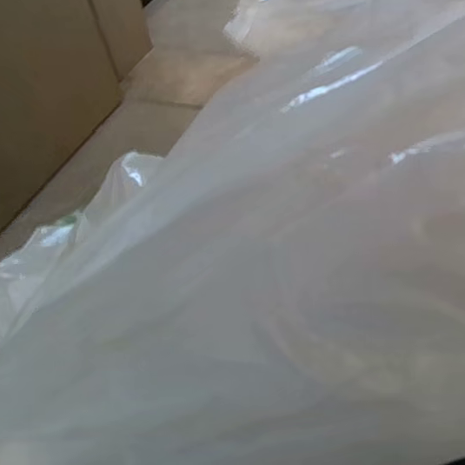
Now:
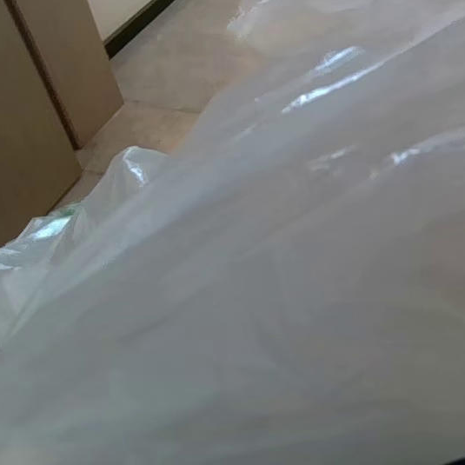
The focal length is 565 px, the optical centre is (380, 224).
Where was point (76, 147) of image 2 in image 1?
[119, 79]
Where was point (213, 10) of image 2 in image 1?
out of view
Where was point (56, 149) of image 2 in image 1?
[104, 74]
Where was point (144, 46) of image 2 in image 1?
[167, 2]
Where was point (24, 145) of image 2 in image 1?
[80, 66]
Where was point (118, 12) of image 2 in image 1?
out of view
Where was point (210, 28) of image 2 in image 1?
out of view
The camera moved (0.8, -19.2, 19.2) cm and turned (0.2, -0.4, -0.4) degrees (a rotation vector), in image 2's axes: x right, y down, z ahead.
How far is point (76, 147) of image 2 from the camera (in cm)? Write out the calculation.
Match in image 1: (119, 79)
Lens distortion: small
Without the rotation = (119, 79) rotated by (-0.2, 0.4, 0.4) degrees = (125, 80)
Shift in y = 80 − 147 = -67 px
Pixels from centre = 80 − 224 = -144 px
Depth = (focal length × move down − pixels from centre × move ahead) / shift = (565 × (-19.2) − (-144) × 19.2) / (-67) = (-10848 − (-2764.8)) / (-67) = -8083.2 / (-67) = 120.6 cm
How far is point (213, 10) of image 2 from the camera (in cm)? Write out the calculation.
Match in image 1: out of view, so can't triangulate
Depth by eye ≈ 168.1 cm
